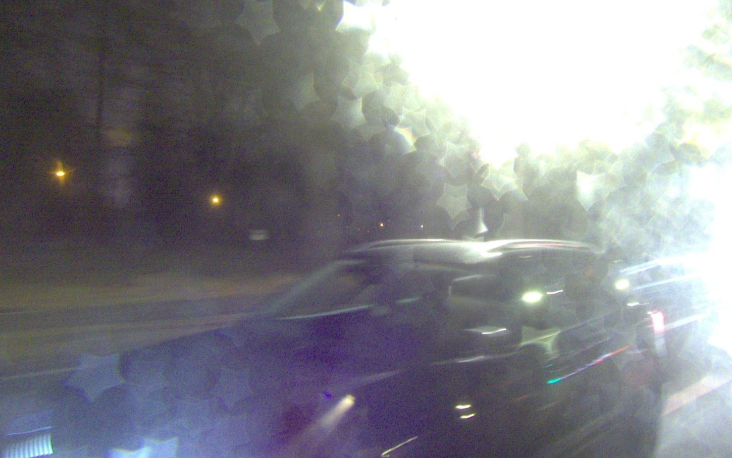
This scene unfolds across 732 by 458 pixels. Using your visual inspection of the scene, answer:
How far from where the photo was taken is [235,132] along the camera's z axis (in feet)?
37.1

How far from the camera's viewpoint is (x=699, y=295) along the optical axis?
47.2ft

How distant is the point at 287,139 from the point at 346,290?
25.4 feet

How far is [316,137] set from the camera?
31.4 feet

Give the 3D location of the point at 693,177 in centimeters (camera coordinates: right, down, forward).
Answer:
(1737, -262, 2512)

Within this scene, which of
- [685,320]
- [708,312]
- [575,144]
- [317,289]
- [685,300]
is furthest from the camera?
[575,144]

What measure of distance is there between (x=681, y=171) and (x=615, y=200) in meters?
7.99

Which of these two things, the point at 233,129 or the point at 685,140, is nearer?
the point at 233,129

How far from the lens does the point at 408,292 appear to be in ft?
12.6

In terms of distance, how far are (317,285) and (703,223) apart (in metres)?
61.4

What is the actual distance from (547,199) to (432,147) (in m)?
7.95

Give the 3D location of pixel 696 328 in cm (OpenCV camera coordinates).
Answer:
(612, 178, 868)

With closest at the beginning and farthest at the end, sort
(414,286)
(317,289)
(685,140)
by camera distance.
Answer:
(317,289), (414,286), (685,140)

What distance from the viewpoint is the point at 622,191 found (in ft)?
64.6

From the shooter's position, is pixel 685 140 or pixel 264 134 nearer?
pixel 264 134

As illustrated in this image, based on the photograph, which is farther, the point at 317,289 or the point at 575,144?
the point at 575,144

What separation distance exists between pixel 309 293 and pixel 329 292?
0.43ft

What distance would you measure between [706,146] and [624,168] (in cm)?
942

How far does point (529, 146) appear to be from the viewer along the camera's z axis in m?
16.9

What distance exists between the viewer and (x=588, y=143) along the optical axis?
589 inches

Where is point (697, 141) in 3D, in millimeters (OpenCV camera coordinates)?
(16876, -4292, 24149)

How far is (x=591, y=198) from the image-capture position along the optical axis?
2087 centimetres

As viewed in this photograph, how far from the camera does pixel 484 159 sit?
34.4 m
